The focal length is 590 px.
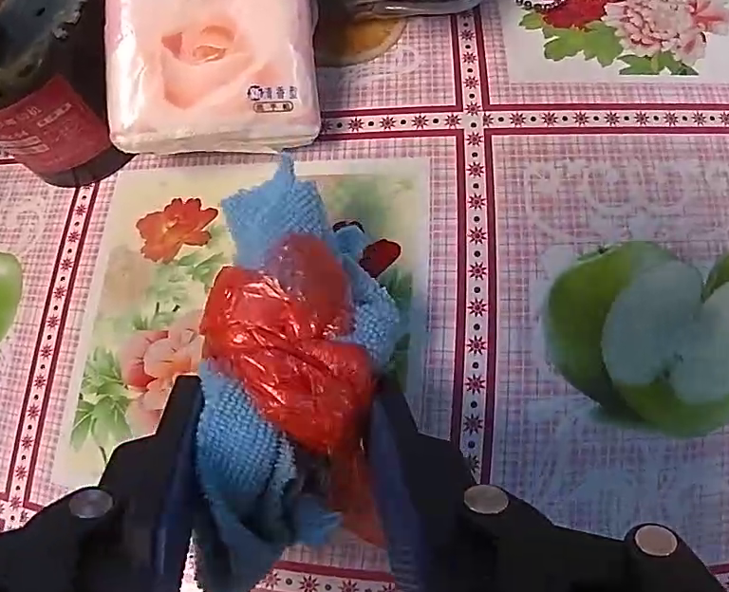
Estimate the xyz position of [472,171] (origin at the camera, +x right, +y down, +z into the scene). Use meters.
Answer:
(0.030, -0.033, 0.154)

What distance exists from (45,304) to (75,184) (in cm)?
4.1

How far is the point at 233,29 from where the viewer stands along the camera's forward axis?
13.5cm

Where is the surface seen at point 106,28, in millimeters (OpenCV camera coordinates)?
(-67, -71, 133)

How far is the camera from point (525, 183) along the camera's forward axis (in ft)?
0.492

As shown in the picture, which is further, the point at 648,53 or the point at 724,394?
the point at 648,53

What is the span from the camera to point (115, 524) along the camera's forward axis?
7.3 cm

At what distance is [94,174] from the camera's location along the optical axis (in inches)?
6.62

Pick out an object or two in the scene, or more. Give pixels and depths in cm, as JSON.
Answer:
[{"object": "pink tissue pack", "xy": [210, 16], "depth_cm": 13.3}]

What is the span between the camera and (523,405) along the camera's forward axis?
0.133m

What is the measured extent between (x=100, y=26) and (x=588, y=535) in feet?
0.531

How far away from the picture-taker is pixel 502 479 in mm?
128

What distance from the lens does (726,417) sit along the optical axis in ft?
0.398

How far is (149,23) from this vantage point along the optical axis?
5.14 inches

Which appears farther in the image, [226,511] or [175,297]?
[175,297]

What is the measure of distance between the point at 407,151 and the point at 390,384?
7.3 cm

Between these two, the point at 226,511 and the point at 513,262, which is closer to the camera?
the point at 226,511

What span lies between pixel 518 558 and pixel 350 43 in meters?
0.155
